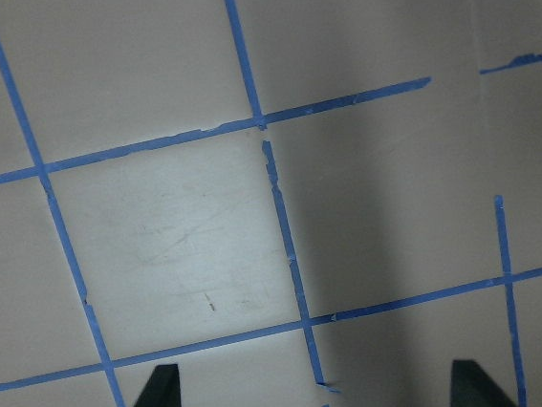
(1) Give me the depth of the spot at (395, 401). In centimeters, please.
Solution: The camera is 54.3 centimeters from the spot at (395, 401).
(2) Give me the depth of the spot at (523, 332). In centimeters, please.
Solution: The camera is 52.8 centimeters from the spot at (523, 332).
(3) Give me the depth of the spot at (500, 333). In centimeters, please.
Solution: The camera is 52.7 centimeters from the spot at (500, 333).
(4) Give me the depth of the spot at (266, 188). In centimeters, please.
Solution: The camera is 48.8 centimeters from the spot at (266, 188).
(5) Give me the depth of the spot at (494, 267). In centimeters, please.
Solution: The camera is 51.1 centimeters from the spot at (494, 267).
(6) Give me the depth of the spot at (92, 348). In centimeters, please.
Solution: The camera is 52.1 centimeters from the spot at (92, 348).
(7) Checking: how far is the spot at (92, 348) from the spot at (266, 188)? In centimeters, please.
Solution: Straight line: 27.9 centimeters.
